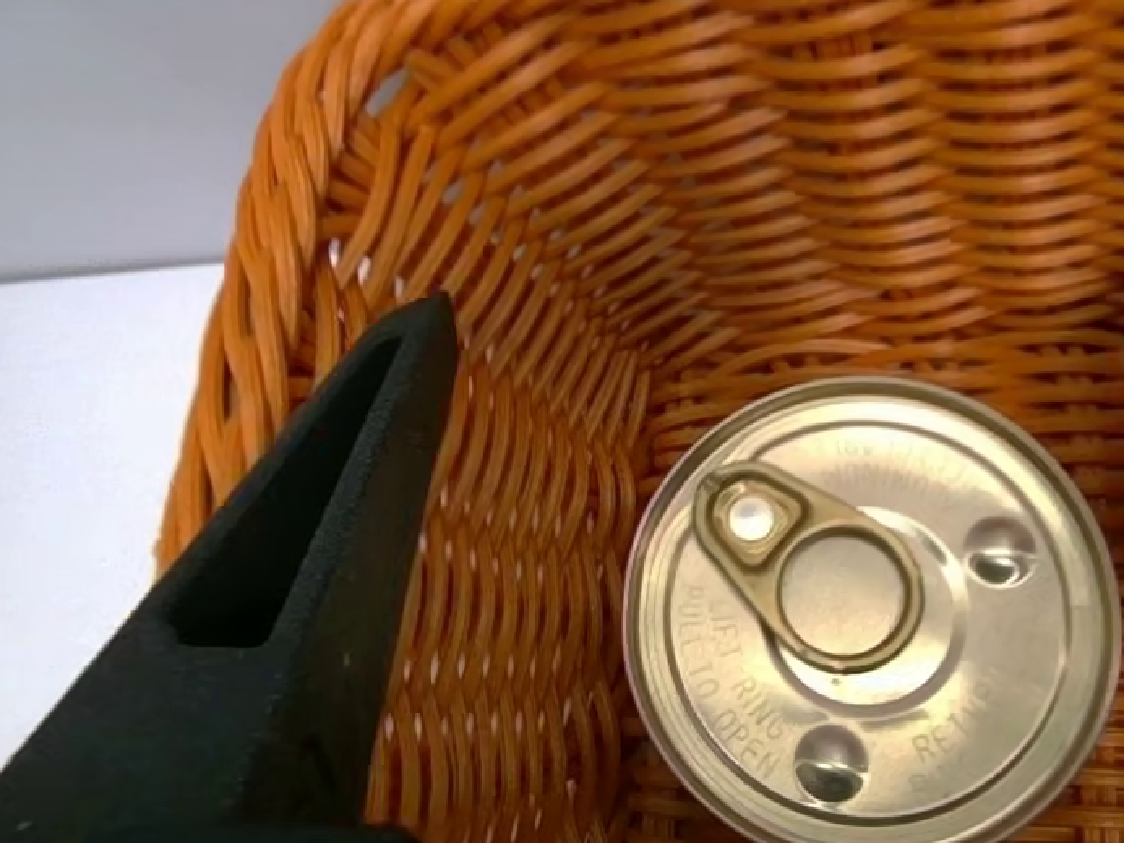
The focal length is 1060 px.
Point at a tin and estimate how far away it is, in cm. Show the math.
Pixel: (875, 616)
Endpoints: (625, 625), (1121, 625)
Size in pixels = 1121 - 625 = 496 px
True size ~ 6.7 cm
Distance from the camera = focal length * true size / size in pixels = 1060 * 6.7 / 496 = 14.3 cm
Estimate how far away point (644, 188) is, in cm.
17.9
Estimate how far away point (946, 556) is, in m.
0.145
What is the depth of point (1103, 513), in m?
0.183
